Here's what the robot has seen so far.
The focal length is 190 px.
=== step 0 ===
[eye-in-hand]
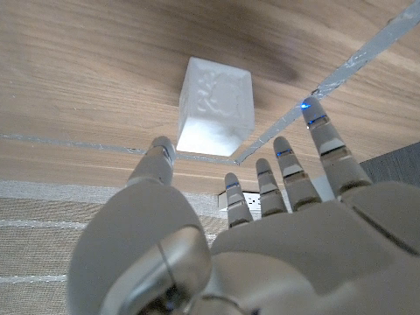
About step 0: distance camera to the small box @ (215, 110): 14.0 cm
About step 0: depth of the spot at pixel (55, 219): 45.0 cm
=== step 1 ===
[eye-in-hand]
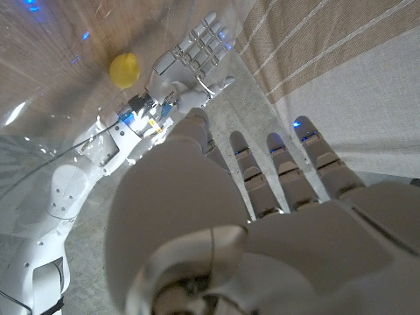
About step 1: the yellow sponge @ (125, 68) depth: 41.0 cm
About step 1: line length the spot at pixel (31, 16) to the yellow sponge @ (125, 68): 19.4 cm
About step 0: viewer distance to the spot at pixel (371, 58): 14.9 cm
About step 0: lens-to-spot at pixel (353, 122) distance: 22.1 cm
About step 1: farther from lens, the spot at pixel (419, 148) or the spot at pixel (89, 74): The spot at pixel (419, 148)
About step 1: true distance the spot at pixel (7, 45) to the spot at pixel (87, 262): 96.0 cm
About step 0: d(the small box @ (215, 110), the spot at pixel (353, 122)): 17.9 cm
